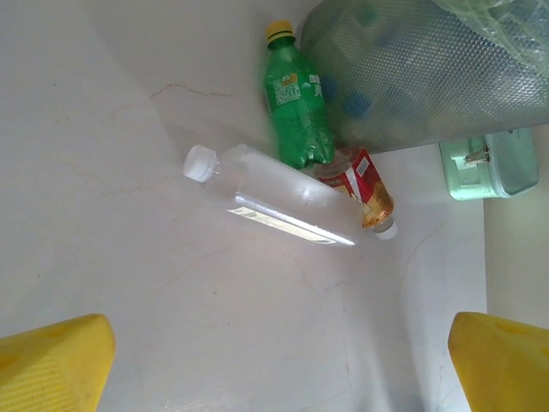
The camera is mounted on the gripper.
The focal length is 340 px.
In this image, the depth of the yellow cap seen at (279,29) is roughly 36 cm.
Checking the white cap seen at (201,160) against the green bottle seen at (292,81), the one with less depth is the white cap.
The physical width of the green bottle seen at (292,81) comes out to 6 cm.
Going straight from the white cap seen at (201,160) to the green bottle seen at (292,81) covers 13 cm.
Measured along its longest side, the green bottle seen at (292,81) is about 16 cm.
